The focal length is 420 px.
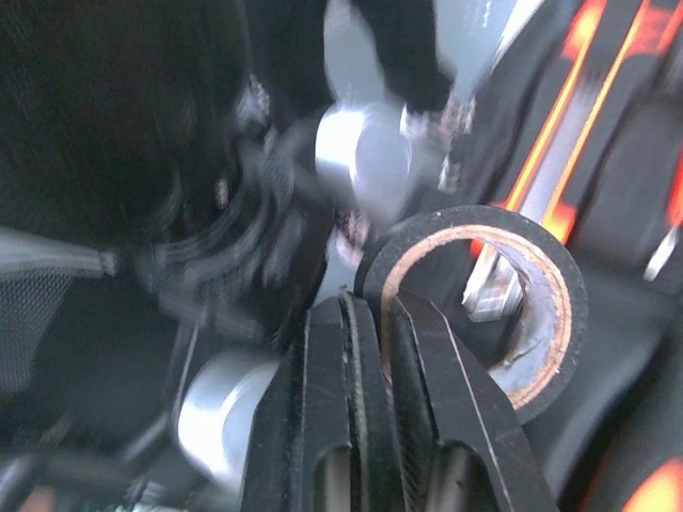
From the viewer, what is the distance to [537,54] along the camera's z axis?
0.573ft

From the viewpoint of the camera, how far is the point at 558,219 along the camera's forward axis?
0.477 ft

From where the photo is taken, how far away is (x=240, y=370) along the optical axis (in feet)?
0.938

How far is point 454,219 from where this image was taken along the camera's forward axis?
87mm

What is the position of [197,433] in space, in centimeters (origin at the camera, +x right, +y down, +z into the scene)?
(-9.6, 11.8, 27.6)

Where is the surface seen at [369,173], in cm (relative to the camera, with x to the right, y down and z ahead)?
(2.5, -7.5, 37.6)

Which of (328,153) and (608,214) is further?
(328,153)

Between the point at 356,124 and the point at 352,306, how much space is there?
1.021 feet

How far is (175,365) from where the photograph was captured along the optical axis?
28.3 centimetres

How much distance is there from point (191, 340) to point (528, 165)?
228 mm

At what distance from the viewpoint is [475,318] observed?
0.450ft

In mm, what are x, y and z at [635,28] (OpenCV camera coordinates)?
(118, -92, 166)

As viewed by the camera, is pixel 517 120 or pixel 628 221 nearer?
pixel 628 221

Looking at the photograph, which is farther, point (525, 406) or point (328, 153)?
point (328, 153)

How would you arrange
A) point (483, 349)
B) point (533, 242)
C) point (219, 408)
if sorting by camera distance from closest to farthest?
point (533, 242) < point (483, 349) < point (219, 408)

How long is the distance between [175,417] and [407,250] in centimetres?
26.3

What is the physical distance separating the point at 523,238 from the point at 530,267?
1.0 centimetres

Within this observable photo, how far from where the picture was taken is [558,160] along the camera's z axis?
153mm

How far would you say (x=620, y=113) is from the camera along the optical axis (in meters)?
0.157

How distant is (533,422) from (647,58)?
0.147m

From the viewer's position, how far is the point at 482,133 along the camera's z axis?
166mm

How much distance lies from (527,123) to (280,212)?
0.594ft

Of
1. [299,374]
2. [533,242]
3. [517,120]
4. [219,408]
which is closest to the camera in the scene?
[299,374]
